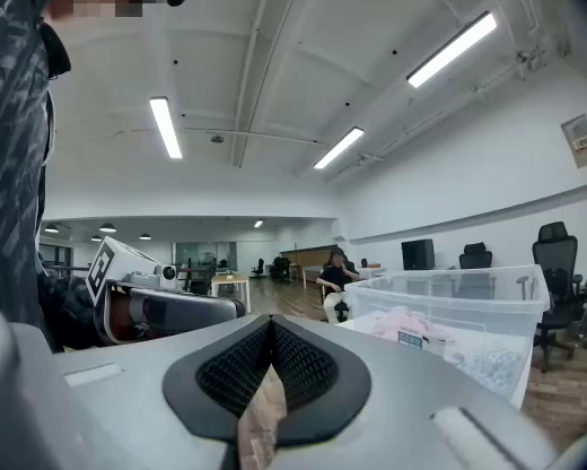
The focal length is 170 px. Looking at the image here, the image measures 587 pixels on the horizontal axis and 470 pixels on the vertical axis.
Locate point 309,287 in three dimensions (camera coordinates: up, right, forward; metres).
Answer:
(-1.746, 0.560, 5.582)

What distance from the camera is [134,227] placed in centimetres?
427.5

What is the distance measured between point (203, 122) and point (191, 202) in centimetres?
161.5

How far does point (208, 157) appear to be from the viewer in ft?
10.879

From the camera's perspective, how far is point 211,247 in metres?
5.113

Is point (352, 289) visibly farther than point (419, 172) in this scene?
No

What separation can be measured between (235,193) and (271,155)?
118.6 centimetres

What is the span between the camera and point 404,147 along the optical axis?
2817mm

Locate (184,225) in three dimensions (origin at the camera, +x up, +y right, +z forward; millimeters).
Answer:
(294, -3472, 4782)

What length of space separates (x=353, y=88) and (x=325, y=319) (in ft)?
12.115

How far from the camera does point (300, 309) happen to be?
11.399 feet

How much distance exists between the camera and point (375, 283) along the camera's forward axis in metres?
0.715

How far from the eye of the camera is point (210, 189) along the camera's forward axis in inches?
131.00

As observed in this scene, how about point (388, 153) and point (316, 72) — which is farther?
point (388, 153)

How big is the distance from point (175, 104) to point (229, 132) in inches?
42.91

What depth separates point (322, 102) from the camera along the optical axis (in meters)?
2.227

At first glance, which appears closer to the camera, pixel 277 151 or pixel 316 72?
pixel 316 72

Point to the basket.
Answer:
[498, 310]
